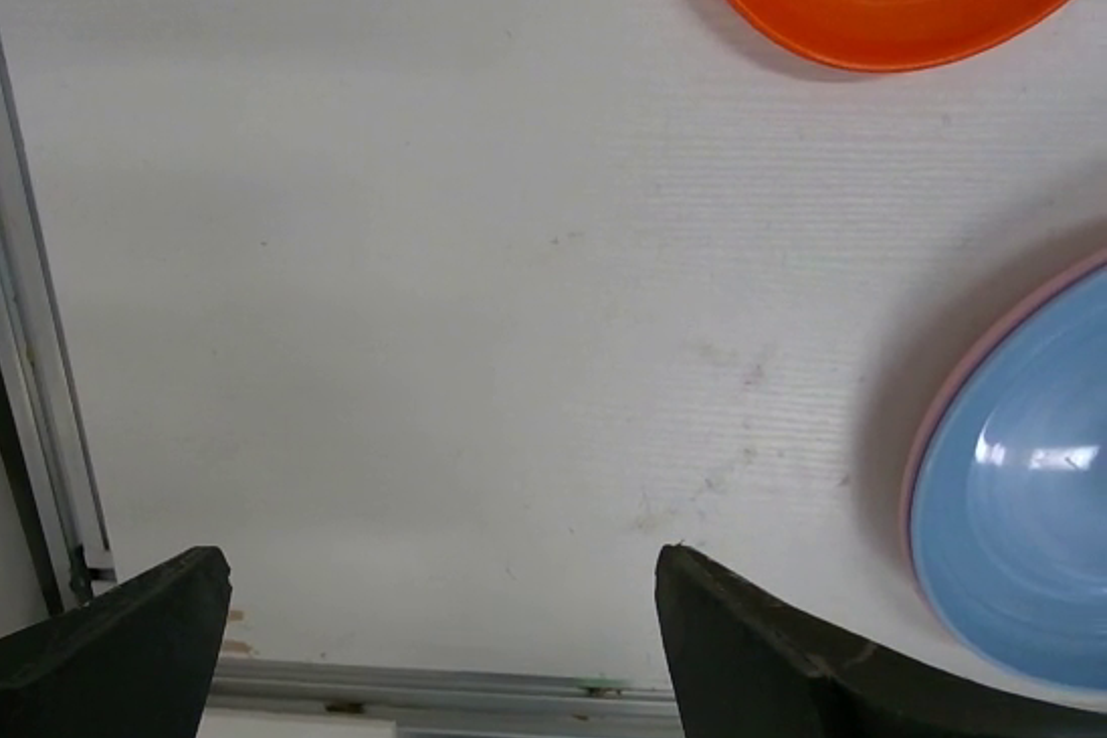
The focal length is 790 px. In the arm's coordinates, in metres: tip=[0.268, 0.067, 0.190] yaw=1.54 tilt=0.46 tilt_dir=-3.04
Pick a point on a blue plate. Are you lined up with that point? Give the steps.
Blue plate: at (1011, 486)
Where the gripper would land: (483, 327)
Gap right in the image ≈ 0.204 m
Gap up in the image ≈ -0.055 m
Image right, in the arm's axes = (cos(yaw), sin(yaw)) = (cos(1.54), sin(1.54)) = (0.031, 1.000)
Image up, in the arm's axes = (-sin(yaw), cos(yaw)) = (-1.000, 0.031)
Move = gap right · image right + gap up · image up = 0.204 · (0.031, 1.000) + (-0.055) · (-1.000, 0.031) = (0.061, 0.202) m
Target = tip + move = (0.268, 0.067) + (0.061, 0.202) = (0.329, 0.269) m
Distance to move = √(0.061² + 0.202²) = 0.211 m
Lined up (within 0.02 m)? 0.211 ≥ 0.02, so no
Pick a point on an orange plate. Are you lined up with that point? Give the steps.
Orange plate: at (857, 25)
Where the gripper would land: (483, 327)
Gap right in the image ≈ 0.120 m
Gap up in the image ≈ 0.102 m
Image right, in the arm's axes = (cos(yaw), sin(yaw)) = (cos(1.54), sin(1.54)) = (0.031, 1.000)
Image up, in the arm's axes = (-sin(yaw), cos(yaw)) = (-1.000, 0.031)
Move = gap right · image right + gap up · image up = 0.120 · (0.031, 1.000) + 0.102 · (-1.000, 0.031) = (-0.098, 0.123) m
Target = tip + move = (0.268, 0.067) + (-0.098, 0.123) = (0.170, 0.190) m
Distance to move = √((-0.098)² + 0.123²) = 0.157 m
Lined up (within 0.02 m)? 0.157 ≥ 0.02, so no
